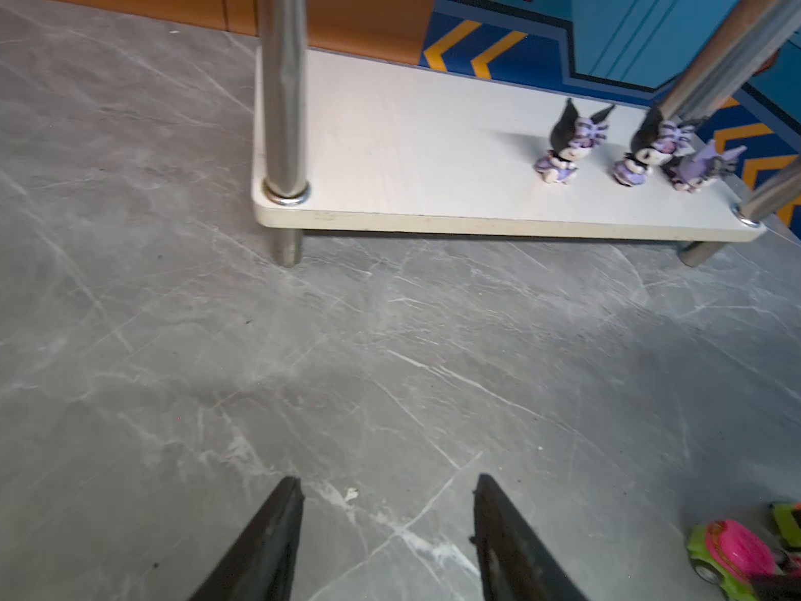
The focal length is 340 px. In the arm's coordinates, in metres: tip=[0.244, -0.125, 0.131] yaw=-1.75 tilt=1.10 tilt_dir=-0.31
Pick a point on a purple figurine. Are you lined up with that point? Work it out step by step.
Purple figurine: pixel (578, 134)
Spot straight below the gripper: (334, 525)
Gap right in the picture ≈ 0.153 m
Gap up in the picture ≈ 0.236 m
Picture right, in the arm's axes = (cos(yaw), sin(yaw)) = (cos(-1.75), sin(-1.75)) = (-0.178, -0.984)
Picture up, in the arm's axes = (-sin(yaw), cos(yaw)) = (0.984, -0.178)
Move = gap right × picture right + gap up × picture up = 0.153 × (-0.178, -0.984) + 0.236 × (0.984, -0.178) = (0.205, -0.193) m
Goal = tip + move = (0.244, -0.125) + (0.205, -0.193) = (0.449, -0.318) m
Distance to move = √(0.205² + (-0.193)²) = 0.282 m
Lined up (within 0.02 m)? 0.282 ≥ 0.02, so no
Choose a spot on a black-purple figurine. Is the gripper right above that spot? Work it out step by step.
Black-purple figurine: pixel (660, 141)
Spot straight below the gripper: (334, 525)
Gap right in the picture ≈ 0.235 m
Gap up in the picture ≈ 0.253 m
Picture right, in the arm's axes = (cos(yaw), sin(yaw)) = (cos(-1.75), sin(-1.75)) = (-0.178, -0.984)
Picture up, in the arm's axes = (-sin(yaw), cos(yaw)) = (0.984, -0.178)
Move = gap right × picture right + gap up × picture up = 0.235 × (-0.178, -0.984) + 0.253 × (0.984, -0.178) = (0.207, -0.276) m
Goal = tip + move = (0.244, -0.125) + (0.207, -0.276) = (0.451, -0.401) m
Distance to move = √(0.207² + (-0.276)²) = 0.345 m
Lined up (within 0.02 m)? 0.345 ≥ 0.02, so no
